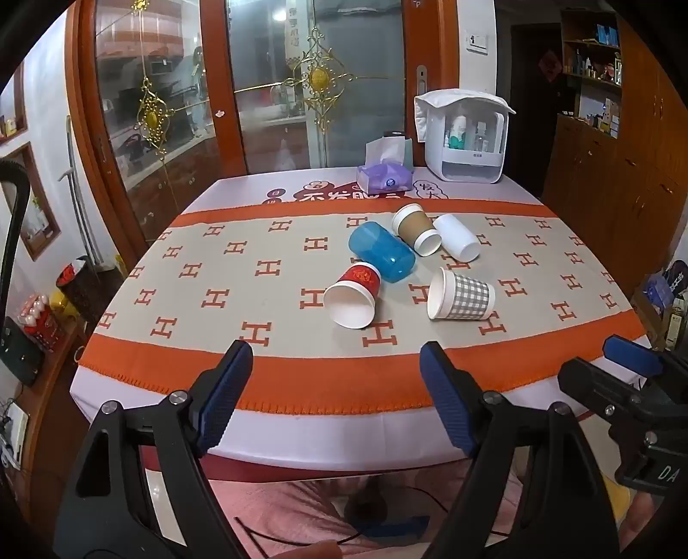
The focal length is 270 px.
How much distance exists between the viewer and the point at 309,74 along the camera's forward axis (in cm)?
72.1

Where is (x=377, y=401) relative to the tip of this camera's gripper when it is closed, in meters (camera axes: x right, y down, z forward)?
(0.047, 0.119, 0.152)

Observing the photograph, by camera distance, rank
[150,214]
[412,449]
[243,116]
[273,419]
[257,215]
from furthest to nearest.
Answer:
[150,214] → [243,116] → [257,215] → [273,419] → [412,449]

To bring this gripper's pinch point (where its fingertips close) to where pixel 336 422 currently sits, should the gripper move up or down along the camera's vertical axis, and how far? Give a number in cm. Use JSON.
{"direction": "down", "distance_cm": 13.8}

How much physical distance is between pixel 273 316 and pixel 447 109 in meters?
0.746

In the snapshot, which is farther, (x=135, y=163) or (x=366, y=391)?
(x=135, y=163)

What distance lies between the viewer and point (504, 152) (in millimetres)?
699

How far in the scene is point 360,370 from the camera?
1.040ft

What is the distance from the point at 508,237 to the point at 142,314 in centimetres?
79.8

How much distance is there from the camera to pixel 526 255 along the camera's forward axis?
1.547 feet

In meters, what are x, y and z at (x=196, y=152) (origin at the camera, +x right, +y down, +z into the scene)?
(-0.628, -0.532, 0.974)

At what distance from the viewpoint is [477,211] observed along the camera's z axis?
2.053 ft

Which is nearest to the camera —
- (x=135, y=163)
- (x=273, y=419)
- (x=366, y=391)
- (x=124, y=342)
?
(x=273, y=419)

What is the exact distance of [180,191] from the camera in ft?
3.378

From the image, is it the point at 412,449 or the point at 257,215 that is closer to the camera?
the point at 412,449

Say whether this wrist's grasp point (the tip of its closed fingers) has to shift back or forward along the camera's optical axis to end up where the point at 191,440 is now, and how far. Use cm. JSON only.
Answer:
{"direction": "back", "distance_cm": 7.3}

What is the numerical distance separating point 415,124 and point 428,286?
27.27 inches

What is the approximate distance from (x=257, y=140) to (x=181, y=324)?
763mm

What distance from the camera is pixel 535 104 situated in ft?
6.550

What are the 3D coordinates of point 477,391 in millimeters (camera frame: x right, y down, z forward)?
(50, 42, 77)

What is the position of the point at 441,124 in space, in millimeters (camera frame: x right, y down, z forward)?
(315, -444, 666)

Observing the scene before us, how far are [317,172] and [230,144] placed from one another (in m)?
0.355

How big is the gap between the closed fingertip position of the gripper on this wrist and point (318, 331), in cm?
24.6

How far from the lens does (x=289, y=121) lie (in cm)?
83.8

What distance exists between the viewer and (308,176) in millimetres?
854

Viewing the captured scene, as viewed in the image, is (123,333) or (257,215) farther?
(257,215)

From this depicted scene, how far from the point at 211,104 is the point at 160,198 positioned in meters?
0.948
